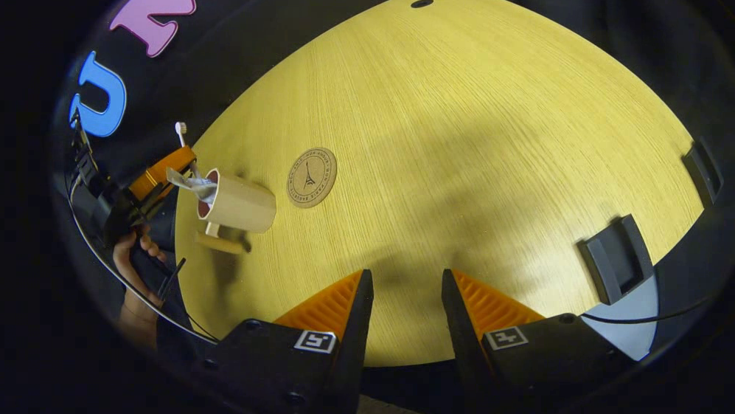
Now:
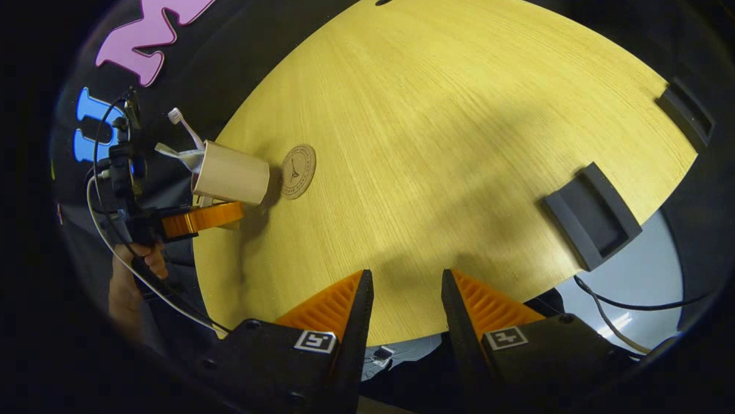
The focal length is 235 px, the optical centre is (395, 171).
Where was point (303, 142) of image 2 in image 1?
[321, 145]
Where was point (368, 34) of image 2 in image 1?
[404, 36]
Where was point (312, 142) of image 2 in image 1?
[333, 147]
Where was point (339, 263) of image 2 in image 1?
hidden
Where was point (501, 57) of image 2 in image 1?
[553, 92]
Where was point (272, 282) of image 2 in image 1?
[271, 292]
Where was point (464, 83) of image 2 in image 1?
[515, 113]
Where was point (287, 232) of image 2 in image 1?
[295, 243]
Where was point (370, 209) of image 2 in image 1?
[402, 233]
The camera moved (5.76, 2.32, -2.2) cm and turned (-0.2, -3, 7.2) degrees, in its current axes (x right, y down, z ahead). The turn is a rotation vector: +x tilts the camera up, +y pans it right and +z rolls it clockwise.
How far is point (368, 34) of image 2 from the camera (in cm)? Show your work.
Same point in image 1: (404, 36)
Lens distortion: too large to triangulate
Depth by eye: about 41.8 cm
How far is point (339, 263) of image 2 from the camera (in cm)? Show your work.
Same point in image 1: hidden, so can't triangulate
Depth by eye: about 25.7 cm
